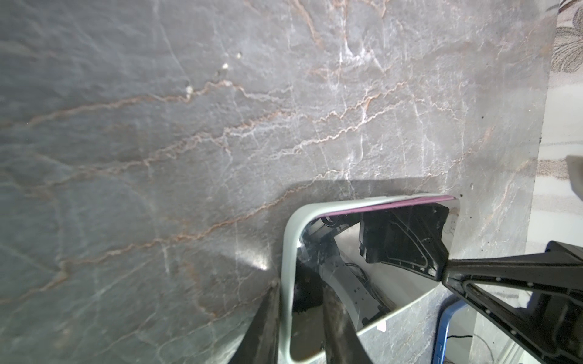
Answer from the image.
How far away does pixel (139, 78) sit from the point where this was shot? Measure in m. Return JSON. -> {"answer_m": 0.063}
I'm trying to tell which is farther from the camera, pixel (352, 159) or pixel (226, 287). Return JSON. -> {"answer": "pixel (352, 159)"}
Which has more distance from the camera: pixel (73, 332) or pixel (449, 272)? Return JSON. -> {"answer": "pixel (449, 272)"}
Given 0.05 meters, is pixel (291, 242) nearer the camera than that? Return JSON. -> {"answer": false}
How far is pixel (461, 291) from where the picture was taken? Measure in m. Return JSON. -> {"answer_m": 0.157}
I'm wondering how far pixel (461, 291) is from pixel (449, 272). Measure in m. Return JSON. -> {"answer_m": 0.016}
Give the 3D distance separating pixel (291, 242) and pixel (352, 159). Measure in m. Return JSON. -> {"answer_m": 0.056}
